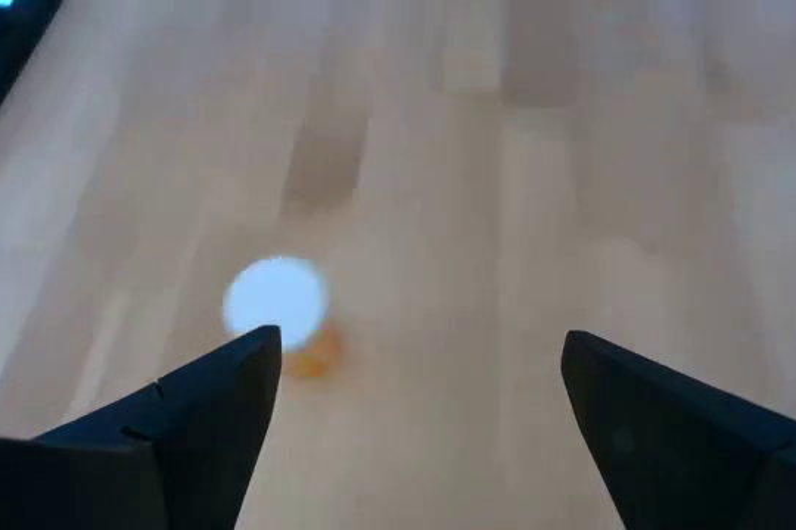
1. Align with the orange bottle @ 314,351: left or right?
left
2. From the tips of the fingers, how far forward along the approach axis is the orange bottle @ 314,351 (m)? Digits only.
0.110
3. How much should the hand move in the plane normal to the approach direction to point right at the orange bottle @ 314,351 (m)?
0.042 left, then 0.062 down
